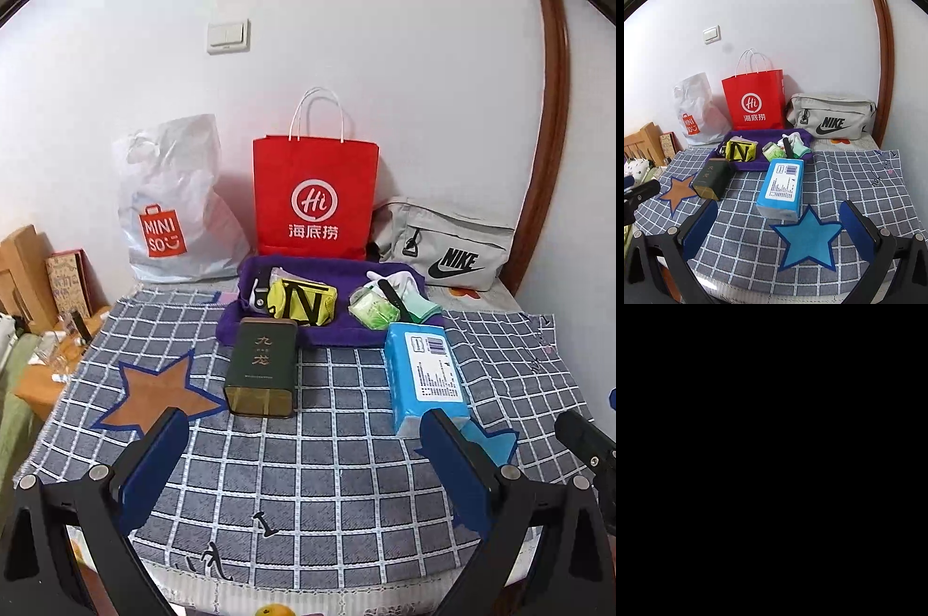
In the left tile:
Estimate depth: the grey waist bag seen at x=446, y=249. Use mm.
558 mm, roughly.
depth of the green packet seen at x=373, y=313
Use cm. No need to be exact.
Maybe 47 cm.
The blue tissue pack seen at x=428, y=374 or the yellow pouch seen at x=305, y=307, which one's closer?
The blue tissue pack is the nearer one.
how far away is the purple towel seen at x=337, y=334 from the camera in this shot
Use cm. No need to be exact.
The depth is 43 cm.
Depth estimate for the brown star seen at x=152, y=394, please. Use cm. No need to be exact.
Somewhere near 35 cm.
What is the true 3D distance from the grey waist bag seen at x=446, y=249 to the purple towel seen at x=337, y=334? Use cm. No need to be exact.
Straight line: 33 cm.
